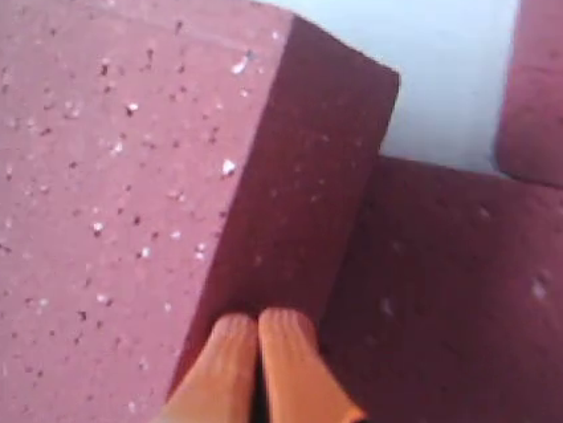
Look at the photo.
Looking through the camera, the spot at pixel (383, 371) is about 16.8 centimeters away.
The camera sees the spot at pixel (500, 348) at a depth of 15.8 centimeters.
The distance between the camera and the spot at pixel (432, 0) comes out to 21.2 centimeters.
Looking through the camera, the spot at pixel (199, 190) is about 11.3 centimeters away.
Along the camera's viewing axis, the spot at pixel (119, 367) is 12.0 centimeters out.
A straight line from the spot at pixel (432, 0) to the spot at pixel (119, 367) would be 15.5 centimeters long.
